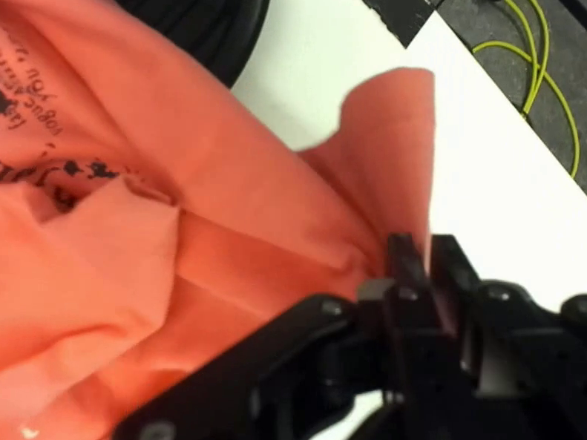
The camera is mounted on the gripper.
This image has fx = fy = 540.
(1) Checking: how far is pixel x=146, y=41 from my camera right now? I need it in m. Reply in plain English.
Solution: The distance between the lens and pixel x=146, y=41 is 0.209 m.
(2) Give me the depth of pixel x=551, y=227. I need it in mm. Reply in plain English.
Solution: Seen from the camera, pixel x=551, y=227 lies at a depth of 380 mm.
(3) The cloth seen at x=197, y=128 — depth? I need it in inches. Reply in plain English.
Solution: The cloth seen at x=197, y=128 is at a depth of 8.1 in.
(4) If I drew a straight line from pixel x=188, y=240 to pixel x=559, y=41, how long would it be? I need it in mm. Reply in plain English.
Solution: As the crow flies, pixel x=188, y=240 to pixel x=559, y=41 is 1432 mm.
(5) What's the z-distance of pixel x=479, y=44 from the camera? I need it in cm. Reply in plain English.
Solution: Seen from the camera, pixel x=479, y=44 lies at a depth of 128.9 cm.
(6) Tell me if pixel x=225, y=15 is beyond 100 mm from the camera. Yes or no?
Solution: yes
